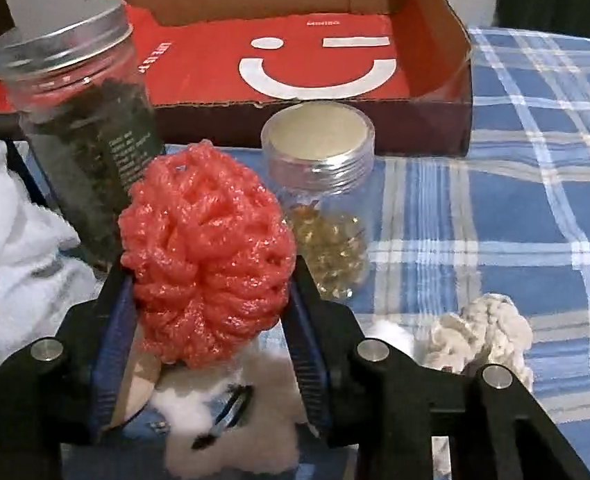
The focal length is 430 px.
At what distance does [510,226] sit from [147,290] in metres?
0.18

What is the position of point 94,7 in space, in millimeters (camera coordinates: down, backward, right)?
(-87, -131, -74)

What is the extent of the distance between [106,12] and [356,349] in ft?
0.43

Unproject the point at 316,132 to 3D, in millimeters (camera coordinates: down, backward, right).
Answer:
(-37, -145, 8)

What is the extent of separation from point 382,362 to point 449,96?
180mm

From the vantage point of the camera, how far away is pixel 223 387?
15.4 centimetres

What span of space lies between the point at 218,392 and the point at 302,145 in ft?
0.31

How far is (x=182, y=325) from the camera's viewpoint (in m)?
0.10

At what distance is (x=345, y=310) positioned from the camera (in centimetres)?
10.0

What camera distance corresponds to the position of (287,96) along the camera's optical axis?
1.010 ft

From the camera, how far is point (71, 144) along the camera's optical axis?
141 millimetres

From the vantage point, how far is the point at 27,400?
5.9cm

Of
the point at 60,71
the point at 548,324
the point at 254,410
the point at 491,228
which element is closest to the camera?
the point at 60,71

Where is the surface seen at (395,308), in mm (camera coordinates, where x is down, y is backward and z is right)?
(31, -182, 44)

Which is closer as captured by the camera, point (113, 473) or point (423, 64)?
point (113, 473)

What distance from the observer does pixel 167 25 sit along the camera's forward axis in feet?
1.50

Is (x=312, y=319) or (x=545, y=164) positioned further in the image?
(x=545, y=164)

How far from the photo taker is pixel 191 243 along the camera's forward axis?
0.09 meters

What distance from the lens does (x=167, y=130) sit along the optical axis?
253mm

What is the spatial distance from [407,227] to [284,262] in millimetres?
128

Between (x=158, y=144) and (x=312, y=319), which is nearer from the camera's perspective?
(x=312, y=319)

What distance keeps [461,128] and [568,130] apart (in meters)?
0.11

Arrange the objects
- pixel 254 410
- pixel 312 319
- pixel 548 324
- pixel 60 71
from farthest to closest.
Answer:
pixel 548 324, pixel 254 410, pixel 60 71, pixel 312 319
